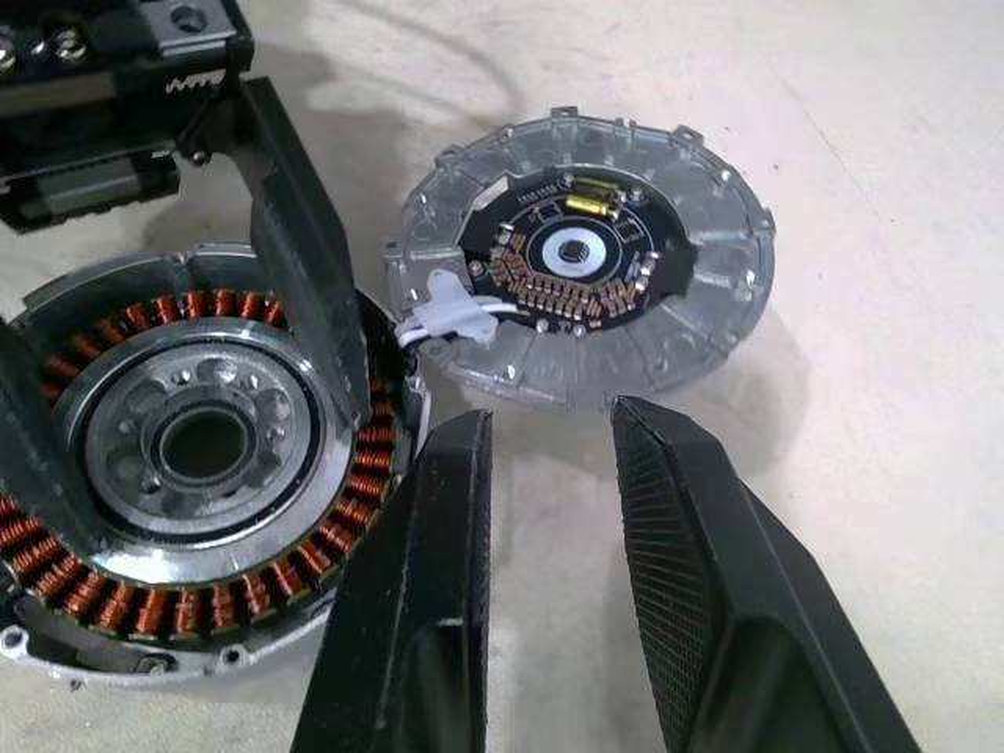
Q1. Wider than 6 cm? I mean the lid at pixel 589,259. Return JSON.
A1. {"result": true}

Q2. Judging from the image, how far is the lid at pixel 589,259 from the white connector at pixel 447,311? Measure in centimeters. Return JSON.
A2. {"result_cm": 3.7}

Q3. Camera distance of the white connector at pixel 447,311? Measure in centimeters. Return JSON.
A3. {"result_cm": 14.0}

